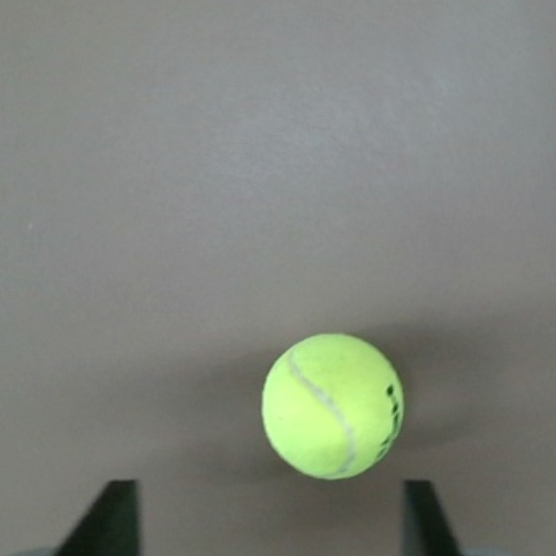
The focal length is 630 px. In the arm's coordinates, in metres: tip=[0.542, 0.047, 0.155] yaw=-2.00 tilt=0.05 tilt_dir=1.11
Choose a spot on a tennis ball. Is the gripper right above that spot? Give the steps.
Tennis ball: at (333, 404)
Where the gripper would land: (296, 395)
Offset right in the image ≈ 0.016 m
Offset up in the image ≈ -0.003 m
Image right, in the arm's axes = (cos(yaw), sin(yaw)) = (cos(-2.00), sin(-2.00)) = (-0.416, -0.909)
Image up, in the arm's axes = (-sin(yaw), cos(yaw)) = (0.909, -0.416)
Move = offset right × image right + offset up × image up = 0.016 × (-0.416, -0.909) + (-0.003) × (0.909, -0.416) = (-0.009, -0.013) m
Target = tip + move = (0.542, 0.047) + (-0.009, -0.013) = (0.533, 0.034) m
Length of the move = √((-0.009)² + (-0.013)²) = 0.016 m
Lined up (within 0.02 m)? 0.016 < 0.02, so yes
